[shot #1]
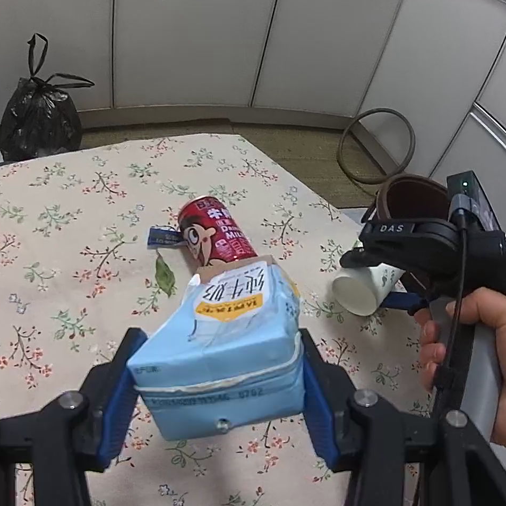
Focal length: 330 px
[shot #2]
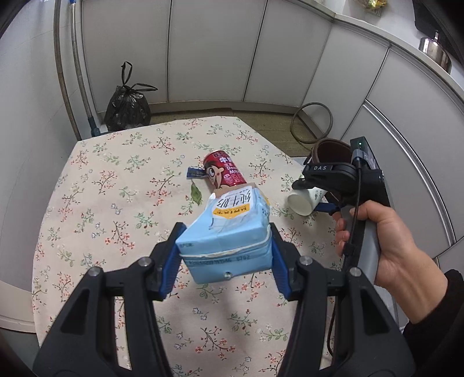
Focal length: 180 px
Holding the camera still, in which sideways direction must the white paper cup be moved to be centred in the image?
left
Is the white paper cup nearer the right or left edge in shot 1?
right
